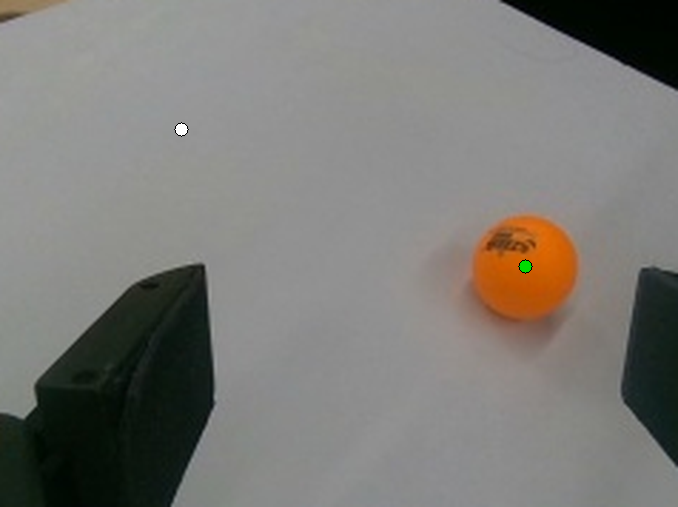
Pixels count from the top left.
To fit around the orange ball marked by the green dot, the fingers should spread 1.5 inches.
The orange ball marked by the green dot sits 8.9 inches from the camera.
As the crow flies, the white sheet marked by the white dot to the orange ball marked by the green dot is 6.7 inches.
